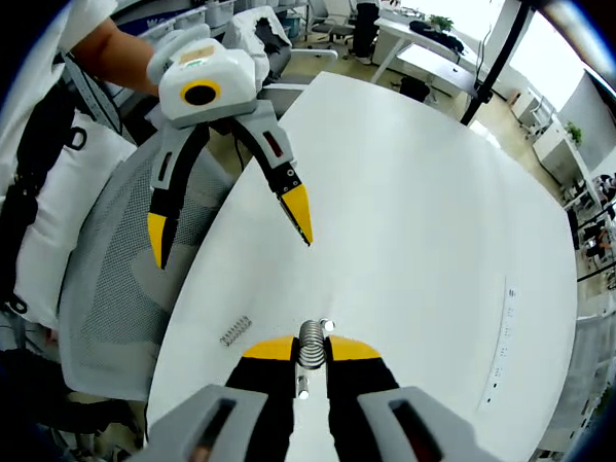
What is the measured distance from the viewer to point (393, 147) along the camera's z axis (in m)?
0.406

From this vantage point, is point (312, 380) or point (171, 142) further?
point (312, 380)

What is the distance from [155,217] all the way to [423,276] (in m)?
0.357

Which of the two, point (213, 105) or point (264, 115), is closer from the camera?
point (213, 105)

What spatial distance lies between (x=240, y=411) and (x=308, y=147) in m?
0.407

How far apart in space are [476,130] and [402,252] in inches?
100.67

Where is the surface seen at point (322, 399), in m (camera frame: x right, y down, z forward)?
(0.018, 0.230, 0.231)

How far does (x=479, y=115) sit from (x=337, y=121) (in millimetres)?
2935

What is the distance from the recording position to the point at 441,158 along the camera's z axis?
0.407 metres

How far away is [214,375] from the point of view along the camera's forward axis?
0.775 ft

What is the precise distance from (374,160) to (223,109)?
31.6 centimetres

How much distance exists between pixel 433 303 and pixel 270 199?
1.019ft

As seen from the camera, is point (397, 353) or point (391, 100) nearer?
point (397, 353)

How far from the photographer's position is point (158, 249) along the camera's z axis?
0.153 meters

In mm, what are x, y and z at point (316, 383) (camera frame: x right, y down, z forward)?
(10, 205, 241)

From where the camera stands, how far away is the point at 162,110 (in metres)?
0.117

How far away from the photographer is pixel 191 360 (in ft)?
0.791

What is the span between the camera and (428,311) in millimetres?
282

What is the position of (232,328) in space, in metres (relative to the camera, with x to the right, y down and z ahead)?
(-0.104, 0.134, 0.265)

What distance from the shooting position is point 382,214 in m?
0.343

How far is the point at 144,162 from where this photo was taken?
0.229 metres

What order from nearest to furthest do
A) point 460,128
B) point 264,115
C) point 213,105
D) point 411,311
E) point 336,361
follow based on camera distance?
1. point 336,361
2. point 213,105
3. point 264,115
4. point 411,311
5. point 460,128

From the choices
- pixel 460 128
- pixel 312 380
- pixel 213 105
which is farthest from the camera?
pixel 460 128
